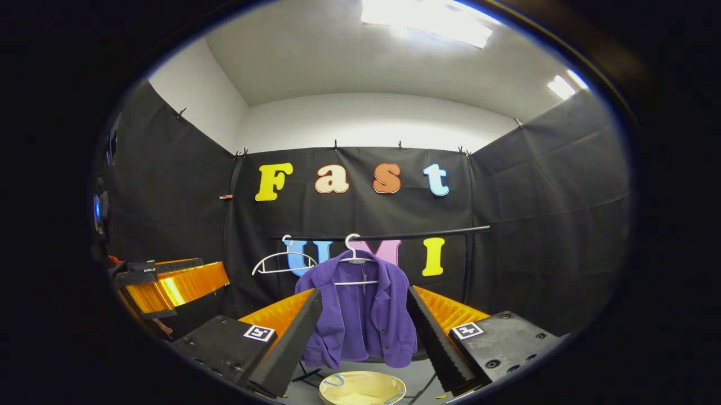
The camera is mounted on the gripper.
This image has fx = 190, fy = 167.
Find the distance between the spot at pixel [434, 265] and the camera. Measure in m. -> About 1.06 metres.
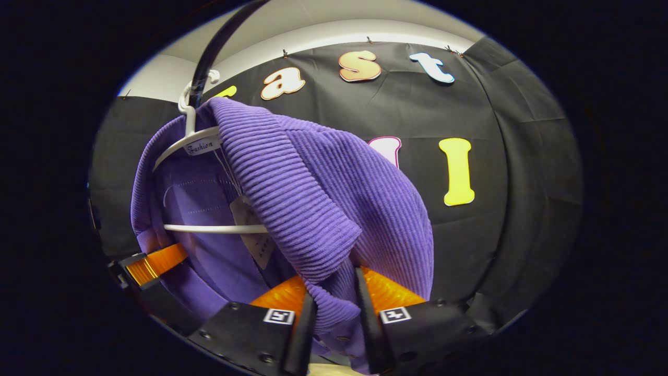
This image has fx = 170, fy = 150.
Find the distance between the spot at pixel [426, 177] and the camera. Measure in m. -> About 0.52 metres.
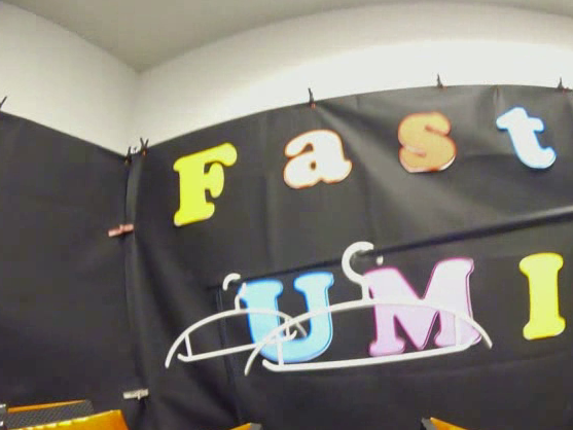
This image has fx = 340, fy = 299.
Find the distance between the spot at pixel [398, 352] and the camera. Measure in m. -> About 0.83 metres.
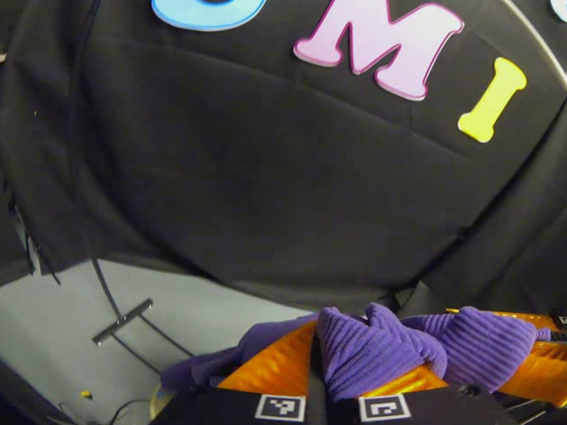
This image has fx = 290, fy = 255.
Find the distance between the spot at pixel [274, 86] and the camera. Measure in m. -> About 0.52 metres.
